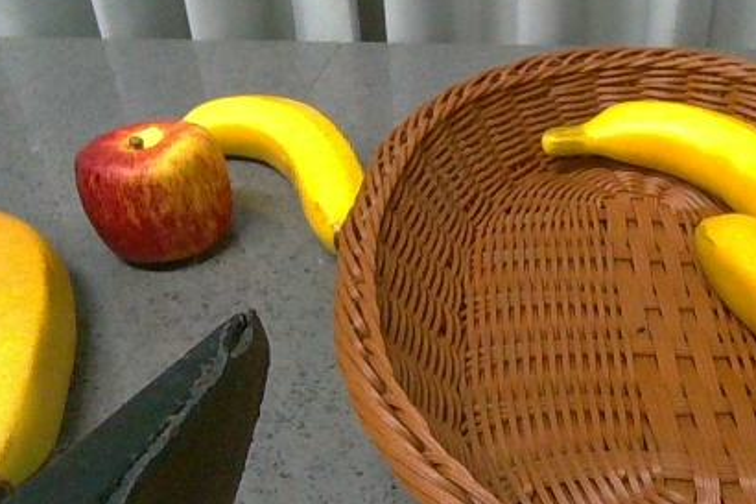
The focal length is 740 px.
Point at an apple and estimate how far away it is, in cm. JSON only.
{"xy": [152, 180], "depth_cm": 34.5}
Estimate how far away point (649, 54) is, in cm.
43.0
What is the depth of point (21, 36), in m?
0.66
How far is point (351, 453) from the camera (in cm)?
27.3
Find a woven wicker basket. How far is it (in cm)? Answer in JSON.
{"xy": [594, 429], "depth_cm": 27.0}
